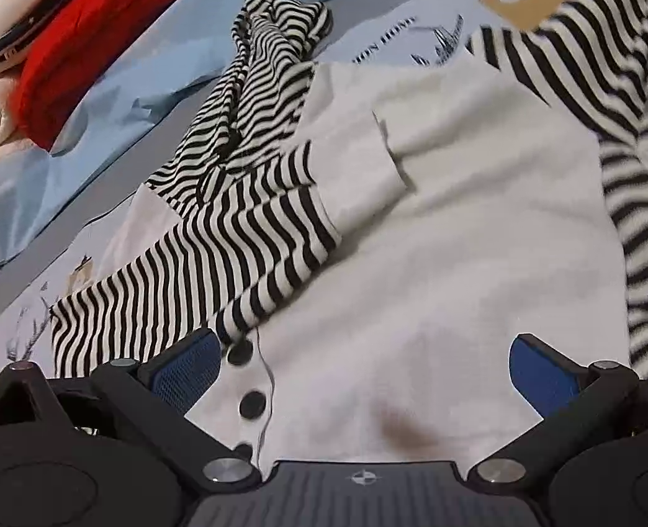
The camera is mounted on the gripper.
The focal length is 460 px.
- depth to the small white cardigan at column 470, row 246 (m): 0.236
- closer: the light blue blanket at column 172, row 59 or point column 626, row 82: point column 626, row 82
- viewer distance to the red garment at column 122, row 4 (m): 0.635
- estimated 3D distance, the red garment at column 122, row 4 to the light blue blanket at column 172, row 59 (m): 0.143
- point column 234, row 43 → the small white cardigan at column 470, row 246 length (m): 0.526
- camera-nearest of point column 313, row 227 and point column 418, row 28: point column 313, row 227
- point column 368, row 225 distance from viewpoint (m): 0.289
